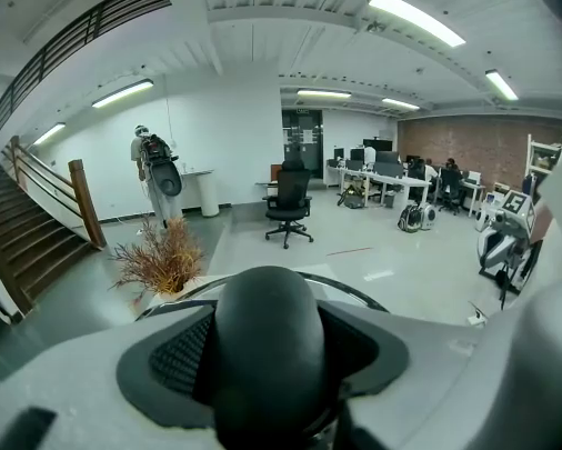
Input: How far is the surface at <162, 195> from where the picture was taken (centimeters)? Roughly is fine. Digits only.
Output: 179
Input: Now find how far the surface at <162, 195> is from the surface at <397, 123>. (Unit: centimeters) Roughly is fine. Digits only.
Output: 736
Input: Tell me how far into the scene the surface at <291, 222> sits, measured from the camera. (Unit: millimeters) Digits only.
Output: 2603
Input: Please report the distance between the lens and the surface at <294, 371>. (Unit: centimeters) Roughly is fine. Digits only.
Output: 7
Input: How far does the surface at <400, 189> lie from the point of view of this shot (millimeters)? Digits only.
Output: 4384
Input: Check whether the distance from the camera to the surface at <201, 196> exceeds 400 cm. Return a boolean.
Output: False
